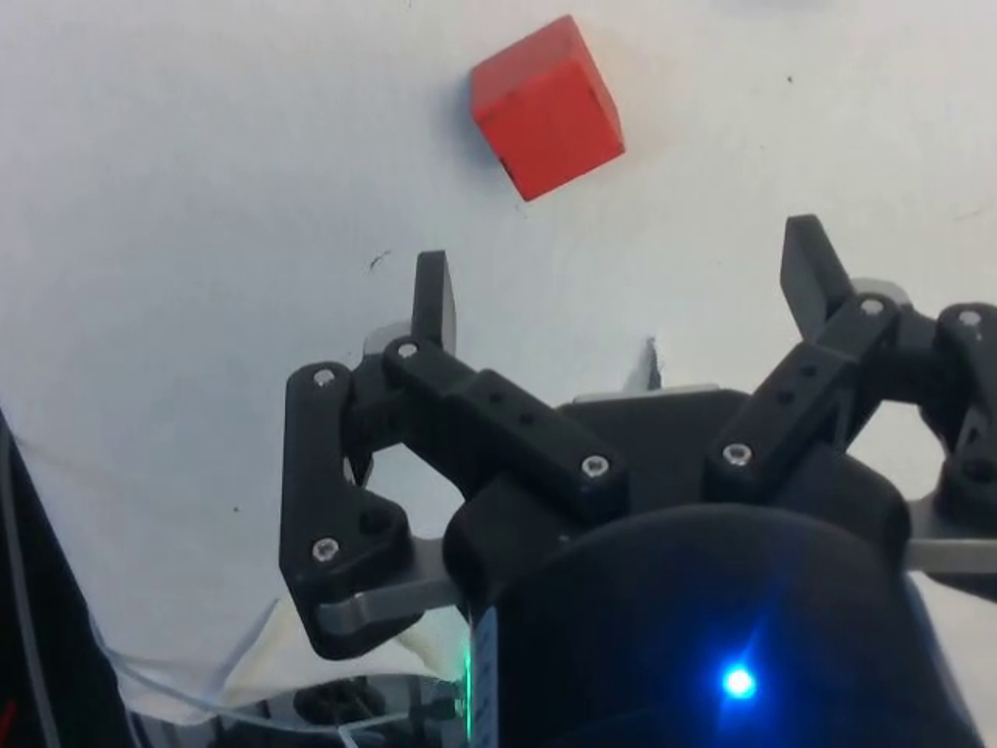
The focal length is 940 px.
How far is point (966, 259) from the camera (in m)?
0.494
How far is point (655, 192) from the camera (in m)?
0.470
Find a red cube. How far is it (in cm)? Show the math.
Location: (547, 106)
Edges: (511, 45), (577, 176)
Span in pixels = √((577 - 511)² + (176 - 45)²) = 147 px
Actual span ≈ 6.5 cm
Distance = focal length · actual span / span in pixels = 940 · 6.5 / 147 = 41.6 cm
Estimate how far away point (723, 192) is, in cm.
47.0
